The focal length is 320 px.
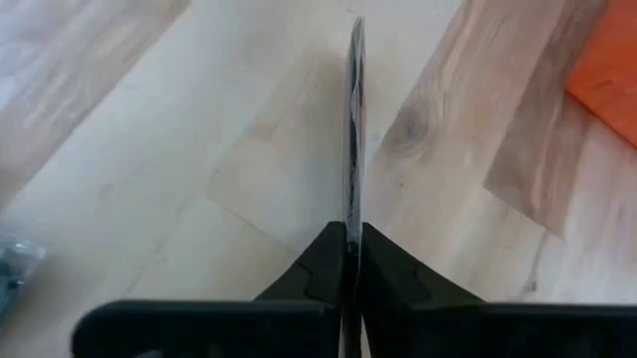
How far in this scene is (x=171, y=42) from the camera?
11.4 cm

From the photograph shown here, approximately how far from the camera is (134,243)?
0.327 ft

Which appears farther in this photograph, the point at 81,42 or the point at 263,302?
the point at 81,42

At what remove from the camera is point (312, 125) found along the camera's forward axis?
0.118 metres

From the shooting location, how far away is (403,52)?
0.429ft

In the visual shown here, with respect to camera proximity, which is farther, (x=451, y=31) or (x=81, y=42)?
(x=451, y=31)

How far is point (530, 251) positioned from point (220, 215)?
117 mm

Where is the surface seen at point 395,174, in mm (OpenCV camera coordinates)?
(29, -2, 120)

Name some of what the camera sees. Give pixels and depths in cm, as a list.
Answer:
- thin dark flat stick (353, 129): 12.0 cm

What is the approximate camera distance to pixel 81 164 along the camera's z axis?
0.101 m

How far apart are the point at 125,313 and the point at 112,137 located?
0.087m

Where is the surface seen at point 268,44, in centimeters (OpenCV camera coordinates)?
(-1.9, -5.1, 12.0)

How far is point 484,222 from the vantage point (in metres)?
0.123

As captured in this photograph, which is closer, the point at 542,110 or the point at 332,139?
the point at 332,139

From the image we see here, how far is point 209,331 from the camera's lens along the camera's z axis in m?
0.036

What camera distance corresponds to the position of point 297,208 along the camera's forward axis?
111mm

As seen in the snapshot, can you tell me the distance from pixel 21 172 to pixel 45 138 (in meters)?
0.012

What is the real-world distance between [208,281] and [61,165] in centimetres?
5.8
